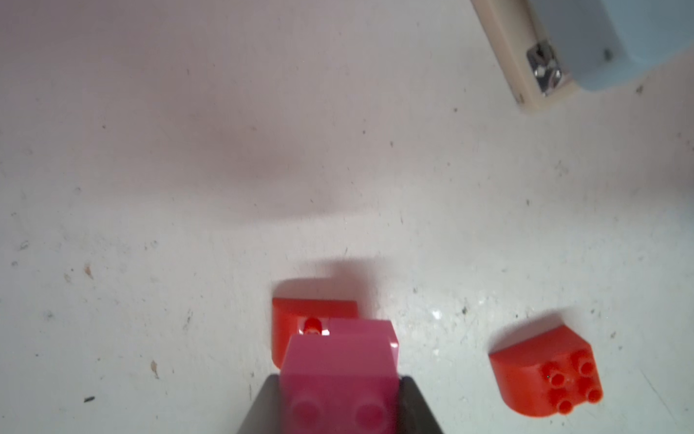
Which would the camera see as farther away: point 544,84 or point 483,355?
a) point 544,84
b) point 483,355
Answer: b
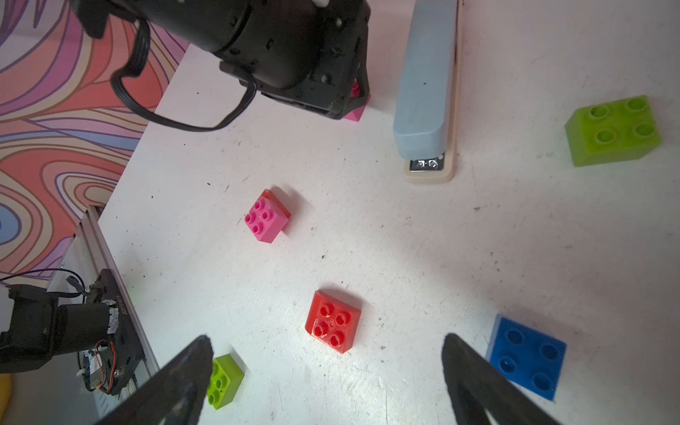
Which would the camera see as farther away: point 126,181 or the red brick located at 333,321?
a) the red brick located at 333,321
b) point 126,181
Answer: b
